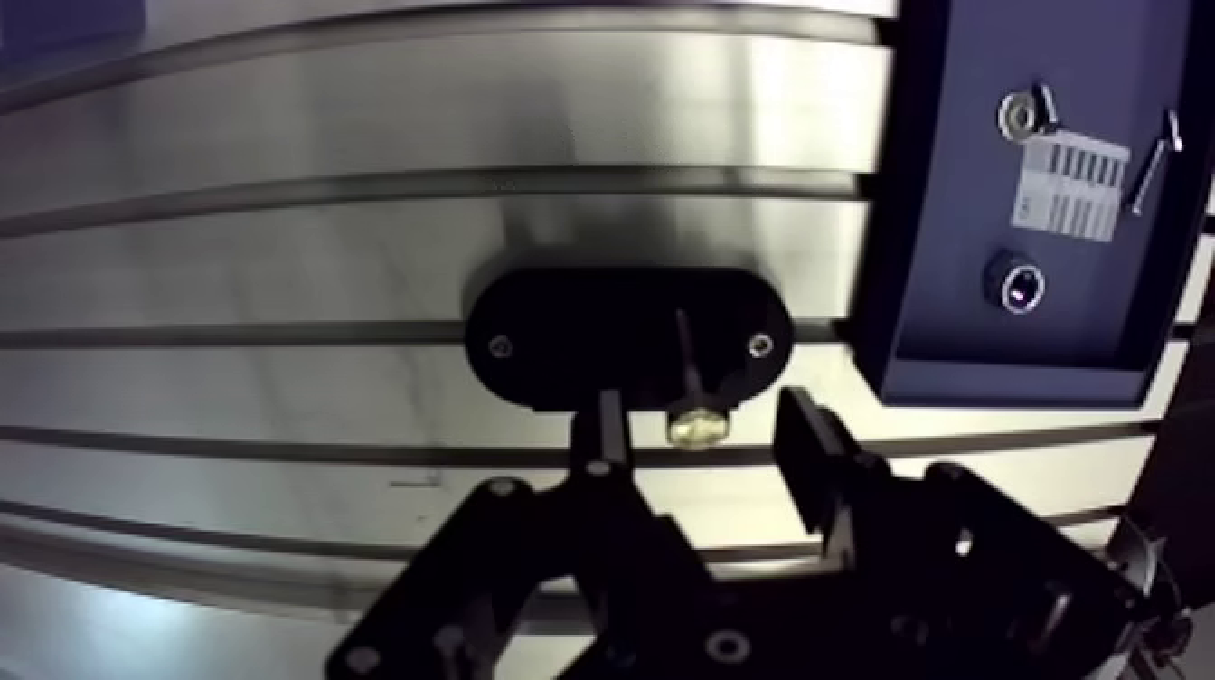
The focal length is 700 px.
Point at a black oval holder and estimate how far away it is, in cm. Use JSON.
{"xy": [559, 335], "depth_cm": 21.3}
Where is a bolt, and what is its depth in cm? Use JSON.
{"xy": [693, 424], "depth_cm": 17.9}
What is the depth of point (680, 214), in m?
0.207
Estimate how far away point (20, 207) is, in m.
0.202
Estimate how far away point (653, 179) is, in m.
0.208
